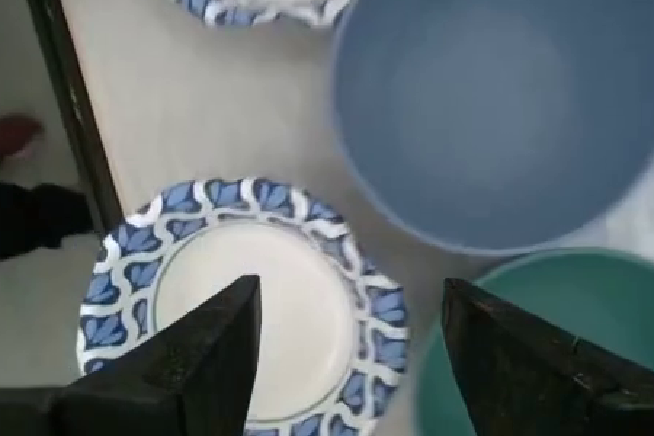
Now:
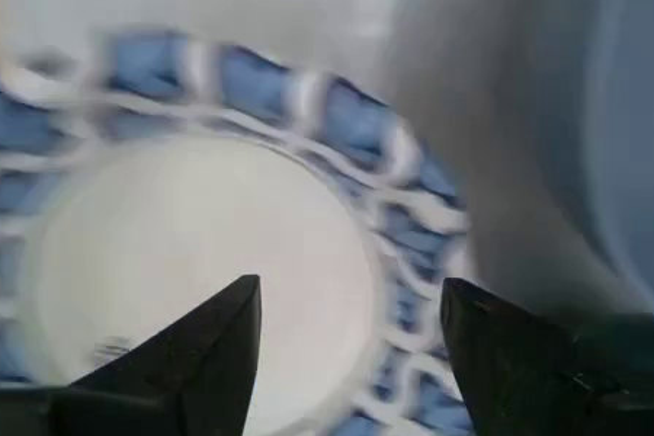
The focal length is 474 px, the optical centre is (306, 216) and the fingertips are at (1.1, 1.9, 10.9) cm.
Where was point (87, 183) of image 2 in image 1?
[170, 264]
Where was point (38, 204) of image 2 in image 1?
[149, 279]
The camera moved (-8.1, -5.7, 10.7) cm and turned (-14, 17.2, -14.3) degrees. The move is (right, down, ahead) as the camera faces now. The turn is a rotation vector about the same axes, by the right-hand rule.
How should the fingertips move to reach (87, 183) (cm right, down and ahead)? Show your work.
Same point in image 1: (170, 264)
Lens distortion: small
With the camera's turn undone = (170, 264) rotated by (14, -17.2, 14.3) degrees = (-1, 85)
Shift in y = 85 - 183 = -98 px
Pixels from centre = 85 - 216 = -131 px
Depth = (focal length × move down - pixels from centre × move ahead) / shift = (474 × (-5.7) - (-131) × 10.7) / (-98) = (-2701.8 - (-1401.7)) / (-98) = -1300.1 / (-98) = 13.3 cm
Right of the camera = (x - centre x) × depth / focal length = (87 - 306) × 13.3 / 474 = -6.1 cm
Down from the camera = (y - centre y) × depth / focal length = (183 - 216) × 13.3 / 474 = -0.9 cm
Offset = (right, down, depth) - fingertips = (-6.1, -0.9, 13.3) - (1.1, 1.9, 10.9) = (-7.2, -2.8, 2.4) cm
Between the fingers? no
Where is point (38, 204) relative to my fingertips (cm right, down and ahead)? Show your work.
Same point in image 1: (149, 279)
Lens distortion: small
With the camera's turn undone = (149, 279) rotated by (14, -17.2, 14.3) degrees = (-31, 95)
Shift in y = 95 - 204 = -109 px
Pixels from centre = 95 - 216 = -121 px
Depth = (focal length × move down - pixels from centre × move ahead) / shift = (474 × (-5.7) - (-121) × 10.7) / (-109) = (-2701.8 - (-1294.7)) / (-109) = -1407.1 / (-109) = 12.9 cm
Right of the camera = (x - centre x) × depth / focal length = (38 - 306) × 12.9 / 474 = -7.3 cm
Down from the camera = (y - centre y) × depth / focal length = (204 - 216) × 12.9 / 474 = -0.3 cm
Offset = (right, down, depth) - fingertips = (-7.3, -0.3, 12.9) - (1.1, 1.9, 10.9) = (-8.4, -2.2, 2.0) cm
Between the fingers? no
